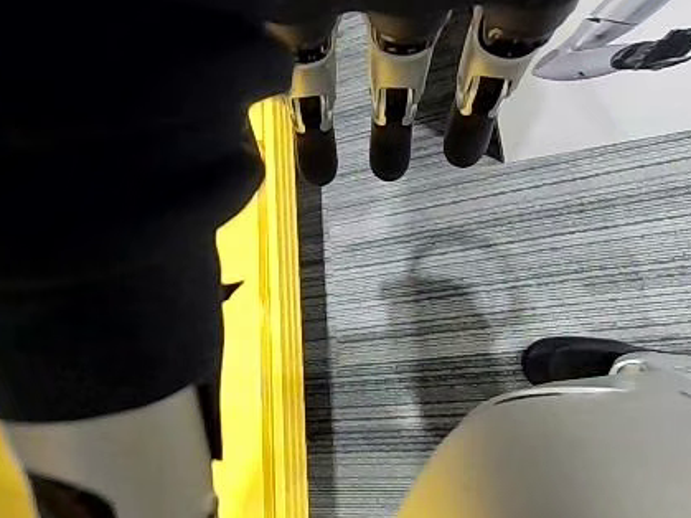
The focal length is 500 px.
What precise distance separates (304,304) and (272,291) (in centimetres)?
20.5

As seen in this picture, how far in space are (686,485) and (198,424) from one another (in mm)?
163

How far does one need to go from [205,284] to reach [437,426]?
1.844 feet

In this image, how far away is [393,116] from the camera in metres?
0.149

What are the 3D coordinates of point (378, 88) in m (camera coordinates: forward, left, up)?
(0.140, -0.009, 0.048)

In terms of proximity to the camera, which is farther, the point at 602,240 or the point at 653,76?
the point at 602,240

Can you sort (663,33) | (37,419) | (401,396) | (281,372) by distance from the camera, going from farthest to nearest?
(401,396), (281,372), (663,33), (37,419)

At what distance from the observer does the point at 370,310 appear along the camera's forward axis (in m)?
0.631

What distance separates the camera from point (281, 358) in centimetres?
46.0

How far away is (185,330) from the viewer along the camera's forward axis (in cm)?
6.5

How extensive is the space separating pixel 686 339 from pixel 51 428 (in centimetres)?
57.2

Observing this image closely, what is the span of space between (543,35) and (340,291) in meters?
0.559

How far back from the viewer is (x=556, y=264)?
1.799ft

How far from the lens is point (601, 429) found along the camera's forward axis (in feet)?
0.556

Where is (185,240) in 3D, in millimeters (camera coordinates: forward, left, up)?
(59, 19, 2)

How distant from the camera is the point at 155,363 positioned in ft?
0.207

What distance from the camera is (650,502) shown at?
5.57 inches

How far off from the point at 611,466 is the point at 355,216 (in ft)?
1.716

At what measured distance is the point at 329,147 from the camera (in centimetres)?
15.9

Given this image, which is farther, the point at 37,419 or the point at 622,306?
the point at 622,306

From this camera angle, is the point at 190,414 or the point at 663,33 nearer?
the point at 190,414

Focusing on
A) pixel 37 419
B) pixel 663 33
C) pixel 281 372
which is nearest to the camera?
pixel 37 419

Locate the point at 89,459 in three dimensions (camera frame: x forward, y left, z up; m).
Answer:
(0.065, 0.033, -0.026)
